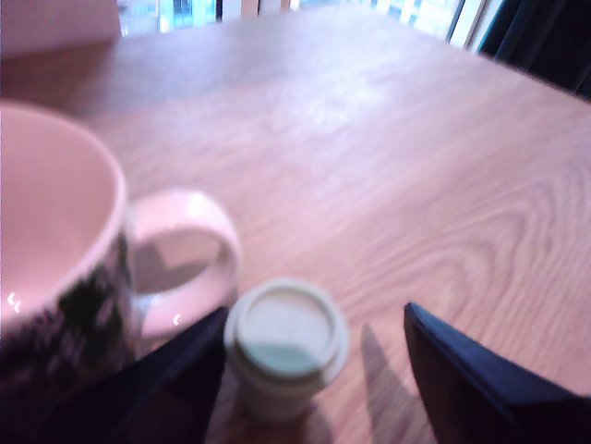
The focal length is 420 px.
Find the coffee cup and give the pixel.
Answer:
[61, 268]

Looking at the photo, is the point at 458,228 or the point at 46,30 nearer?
the point at 458,228

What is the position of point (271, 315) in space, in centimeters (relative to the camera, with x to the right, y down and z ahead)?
(-0.7, 2.7, 12.1)

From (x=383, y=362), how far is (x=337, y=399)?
0.025m

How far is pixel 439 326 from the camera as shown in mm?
112

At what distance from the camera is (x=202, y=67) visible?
33.4 centimetres

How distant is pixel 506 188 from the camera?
0.879 feet

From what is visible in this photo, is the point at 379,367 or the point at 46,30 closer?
the point at 379,367

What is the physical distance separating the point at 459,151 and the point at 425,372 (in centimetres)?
21.8

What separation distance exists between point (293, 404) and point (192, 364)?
41 mm

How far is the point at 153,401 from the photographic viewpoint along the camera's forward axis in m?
0.084

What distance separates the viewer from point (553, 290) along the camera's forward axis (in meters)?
0.205

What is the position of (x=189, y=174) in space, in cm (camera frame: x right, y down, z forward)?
(-5.8, -2.7, 23.3)

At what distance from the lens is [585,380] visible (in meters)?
0.170

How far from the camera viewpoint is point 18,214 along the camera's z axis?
13.0cm

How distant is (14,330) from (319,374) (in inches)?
2.82

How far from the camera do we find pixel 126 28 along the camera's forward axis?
0.368 metres

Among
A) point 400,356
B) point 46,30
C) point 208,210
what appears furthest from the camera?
point 46,30
